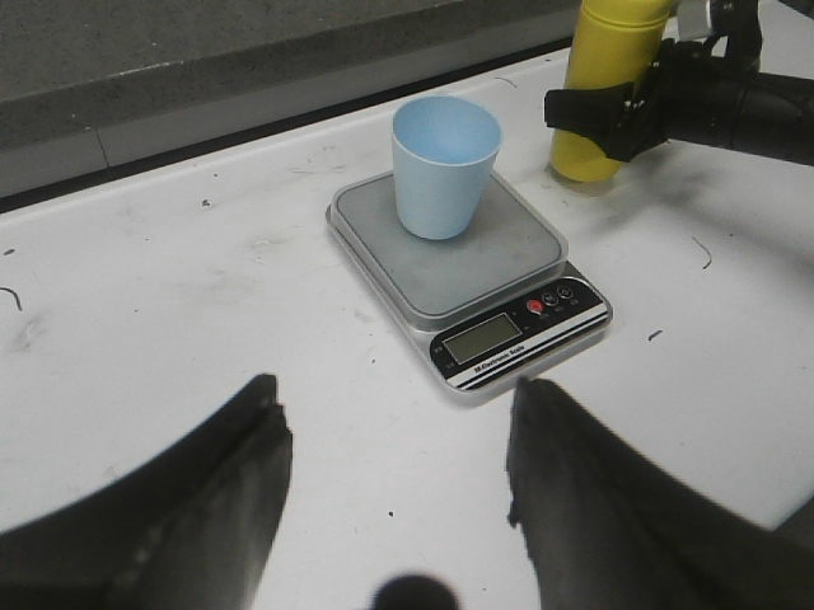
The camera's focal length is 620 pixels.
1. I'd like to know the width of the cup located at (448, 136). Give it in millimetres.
My estimate is 64 millimetres.
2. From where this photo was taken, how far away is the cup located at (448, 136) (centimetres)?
Its depth is about 45.0 centimetres.
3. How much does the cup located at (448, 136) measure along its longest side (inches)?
close to 3.9 inches
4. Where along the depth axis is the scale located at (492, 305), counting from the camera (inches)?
Depth: 17.5 inches.
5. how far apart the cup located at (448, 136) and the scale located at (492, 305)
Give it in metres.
Straight line: 0.126 metres.
